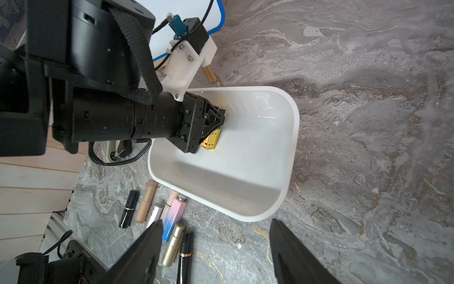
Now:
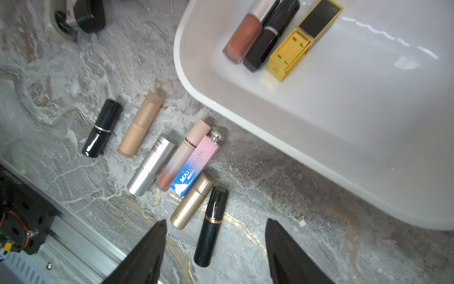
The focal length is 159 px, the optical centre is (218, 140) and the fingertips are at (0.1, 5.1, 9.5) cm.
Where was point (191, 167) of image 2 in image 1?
[169, 220]
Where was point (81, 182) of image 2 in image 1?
[119, 248]
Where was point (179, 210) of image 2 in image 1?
[166, 252]
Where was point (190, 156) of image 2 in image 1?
[168, 213]
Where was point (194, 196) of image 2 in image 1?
[172, 240]
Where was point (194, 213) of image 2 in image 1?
[175, 253]
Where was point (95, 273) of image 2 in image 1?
out of view
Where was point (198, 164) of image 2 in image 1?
[173, 218]
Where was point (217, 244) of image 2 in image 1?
[192, 276]
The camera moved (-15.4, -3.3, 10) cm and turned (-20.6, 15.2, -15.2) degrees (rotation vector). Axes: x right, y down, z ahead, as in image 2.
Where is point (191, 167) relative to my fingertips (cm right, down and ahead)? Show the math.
In image 1: (169, 220)
Lens distortion: small
Corrected for the turn = (169, 220) rotated by (20.6, -15.2, 15.2) degrees = (112, 142)
Shift in x = 112 - 191 = -79 px
Pixels from centre = 112 - 218 = -106 px
Depth = (focal length * move right - pixels from centre * move ahead) / shift = (159 * (-15.4) - (-106) * 10) / (-79) = (-2448.6 - (-1060)) / (-79) = -1388.6 / (-79) = 17.6 cm
Right of the camera: about -2.9 cm
Down from the camera: about 2.8 cm
Offset = (right, down, depth) - fingertips = (-2.9, 2.8, 17.6) - (0.1, 5.1, 9.5) = (-3.0, -2.3, 8.1) cm
Between the fingers? no
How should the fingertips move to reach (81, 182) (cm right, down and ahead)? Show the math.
In image 1: (119, 248)
Lens distortion: small
Corrected for the turn = (119, 248) rotated by (20.6, -15.2, 15.2) degrees = (48, 158)
Shift in x = 48 - 81 = -33 px
Pixels from centre = 48 - 218 = -170 px
Depth = (focal length * move right - pixels from centre * move ahead) / shift = (159 * (-15.4) - (-170) * 10) / (-33) = (-2448.6 - (-1700)) / (-33) = -748.6 / (-33) = 22.7 cm
Right of the camera: about -19.5 cm
Down from the camera: about 5.7 cm
Offset = (right, down, depth) - fingertips = (-19.5, 5.7, 22.7) - (0.1, 5.1, 9.5) = (-19.6, 0.6, 13.2) cm
Between the fingers? no
